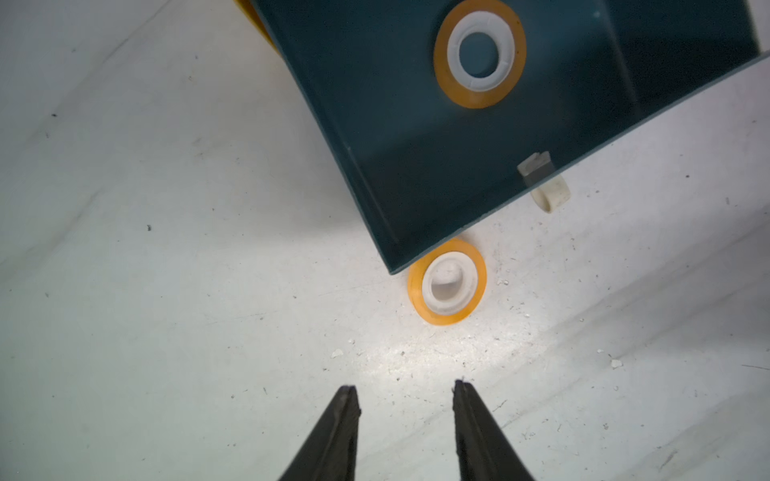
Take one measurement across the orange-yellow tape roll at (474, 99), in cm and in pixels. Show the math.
Physical size: about 5.5 cm
Edges: (433, 54), (525, 54)
Size in pixels = 525 - 433 = 92 px
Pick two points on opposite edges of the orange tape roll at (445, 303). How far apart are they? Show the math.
Physical size: about 5.5 cm
Edges: (413, 305), (484, 262)
Size in pixels = sqrt((484 - 413)^2 + (305 - 262)^2) = 83 px
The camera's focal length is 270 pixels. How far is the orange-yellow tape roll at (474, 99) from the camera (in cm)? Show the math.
Distance = focal length * physical size / size in pixels = 270 * 5.5 / 92 = 16.1 cm
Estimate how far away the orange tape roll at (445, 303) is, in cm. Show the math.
Distance = focal length * physical size / size in pixels = 270 * 5.5 / 83 = 17.9 cm
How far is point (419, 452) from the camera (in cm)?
20.4
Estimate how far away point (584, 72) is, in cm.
16.7
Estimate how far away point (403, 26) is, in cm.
16.0
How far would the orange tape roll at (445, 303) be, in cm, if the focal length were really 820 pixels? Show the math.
Distance = focal length * physical size / size in pixels = 820 * 5.5 / 83 = 54.3 cm
